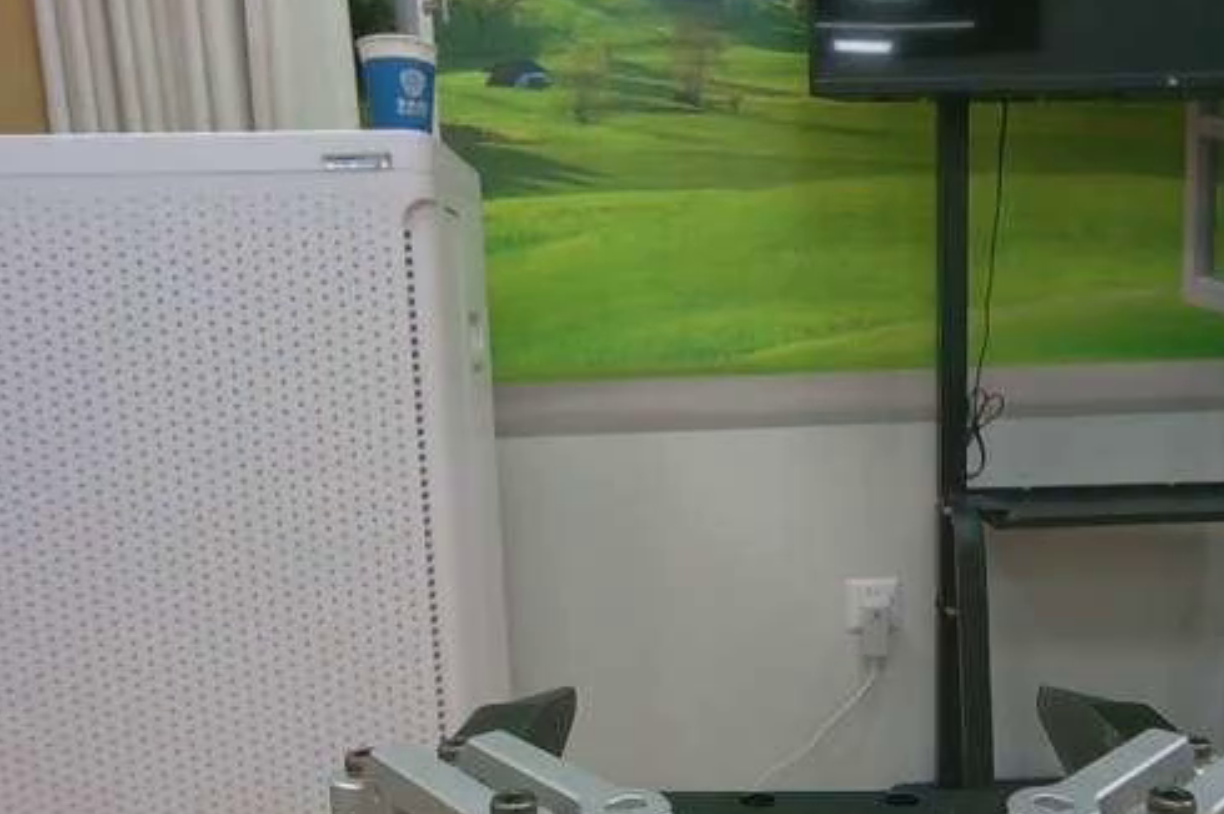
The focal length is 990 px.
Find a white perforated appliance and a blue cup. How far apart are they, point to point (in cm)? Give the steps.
White perforated appliance: at (231, 580), depth ≈ 105.5 cm
Blue cup: at (395, 61), depth ≈ 107.8 cm
Offset across the image ≈ 59.5 cm
Depth offset = 107.8 - 105.5 = 2.3 cm
Distance = sqrt(offset across the image^2 + depth offset^2) = sqrt(59.5^2 + 2.3^2) = 59.5 cm
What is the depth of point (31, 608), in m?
1.046
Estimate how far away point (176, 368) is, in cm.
101.8
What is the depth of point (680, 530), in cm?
157.8
